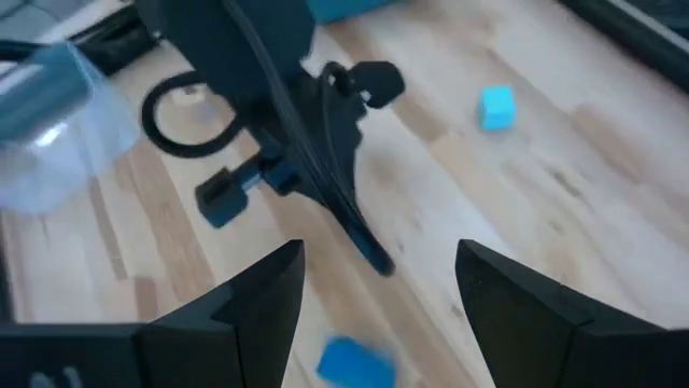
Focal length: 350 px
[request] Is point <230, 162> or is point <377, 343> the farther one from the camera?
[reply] Point <230, 162>.
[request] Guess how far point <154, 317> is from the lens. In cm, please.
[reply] 36.6 cm.
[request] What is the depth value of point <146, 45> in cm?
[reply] 50.0 cm.
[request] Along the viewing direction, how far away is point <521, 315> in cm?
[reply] 7.2 cm.
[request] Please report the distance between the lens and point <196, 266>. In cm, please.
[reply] 37.9 cm.
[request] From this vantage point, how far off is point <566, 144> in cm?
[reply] 34.2 cm.
